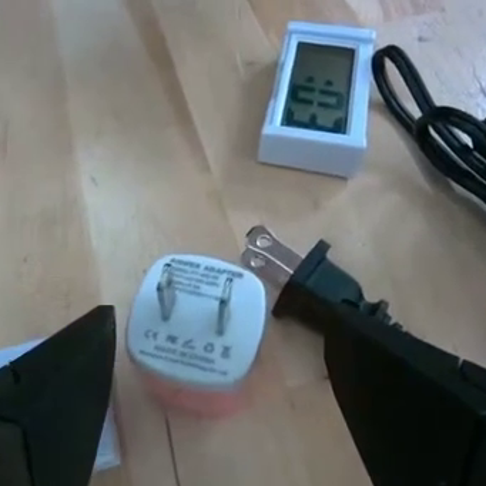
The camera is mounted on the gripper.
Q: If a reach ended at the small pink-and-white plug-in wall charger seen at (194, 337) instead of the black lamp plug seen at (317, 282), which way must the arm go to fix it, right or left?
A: Right
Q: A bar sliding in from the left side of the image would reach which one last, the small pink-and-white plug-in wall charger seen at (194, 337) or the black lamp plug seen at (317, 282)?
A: The black lamp plug
